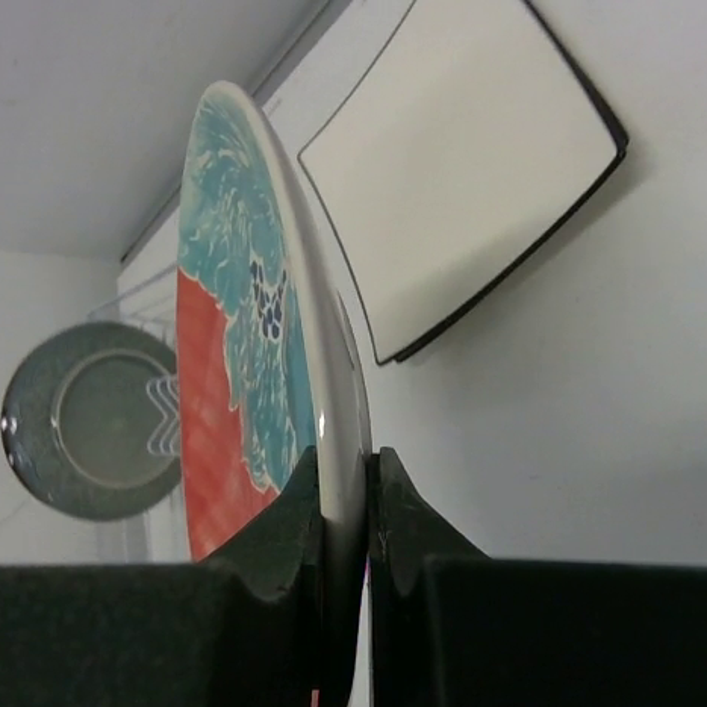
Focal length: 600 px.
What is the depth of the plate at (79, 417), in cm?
61.2
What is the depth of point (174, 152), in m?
0.805
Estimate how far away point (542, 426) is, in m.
0.371
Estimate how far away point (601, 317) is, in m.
0.342
